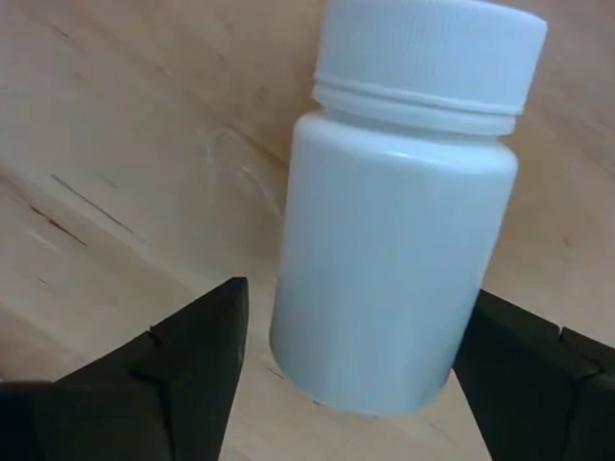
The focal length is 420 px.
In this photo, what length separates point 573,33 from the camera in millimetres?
81

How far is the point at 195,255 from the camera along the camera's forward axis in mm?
111

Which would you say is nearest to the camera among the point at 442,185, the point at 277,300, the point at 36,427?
the point at 36,427

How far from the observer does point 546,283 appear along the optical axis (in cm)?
10.1

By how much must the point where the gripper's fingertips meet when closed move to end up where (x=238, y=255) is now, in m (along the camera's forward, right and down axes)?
(0.000, -0.030, -0.011)

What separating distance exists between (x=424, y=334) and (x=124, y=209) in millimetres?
80

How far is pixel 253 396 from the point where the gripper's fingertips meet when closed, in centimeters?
4.6

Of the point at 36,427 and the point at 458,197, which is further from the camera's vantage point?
the point at 458,197

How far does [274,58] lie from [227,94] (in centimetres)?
1.3

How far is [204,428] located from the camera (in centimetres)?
7.6

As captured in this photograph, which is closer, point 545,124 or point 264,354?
point 545,124

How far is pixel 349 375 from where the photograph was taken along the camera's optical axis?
0.074 meters

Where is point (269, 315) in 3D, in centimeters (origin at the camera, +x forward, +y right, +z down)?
(11.5, -1.0, 2.3)

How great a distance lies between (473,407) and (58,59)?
0.121 m

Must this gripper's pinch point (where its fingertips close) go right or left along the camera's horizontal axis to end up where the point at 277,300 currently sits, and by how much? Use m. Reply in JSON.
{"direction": "left", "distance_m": 0.018}

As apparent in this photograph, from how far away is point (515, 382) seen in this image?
0.074 m

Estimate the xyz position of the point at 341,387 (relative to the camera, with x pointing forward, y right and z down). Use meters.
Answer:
(0.075, 0.006, 0.028)

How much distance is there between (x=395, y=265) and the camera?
65 millimetres

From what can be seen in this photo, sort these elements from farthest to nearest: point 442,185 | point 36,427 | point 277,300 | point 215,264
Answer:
point 215,264
point 277,300
point 442,185
point 36,427

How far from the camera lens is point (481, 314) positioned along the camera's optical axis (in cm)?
8.3

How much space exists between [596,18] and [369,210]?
0.206ft

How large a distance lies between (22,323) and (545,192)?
14.8 cm

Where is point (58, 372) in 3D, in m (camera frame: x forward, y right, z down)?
(0.132, -0.079, 0.045)

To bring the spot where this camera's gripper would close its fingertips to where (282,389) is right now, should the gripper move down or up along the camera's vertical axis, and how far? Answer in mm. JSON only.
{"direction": "down", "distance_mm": 29}

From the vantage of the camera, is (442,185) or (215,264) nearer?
(442,185)

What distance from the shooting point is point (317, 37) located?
8.8 centimetres

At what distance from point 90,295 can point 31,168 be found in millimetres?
38
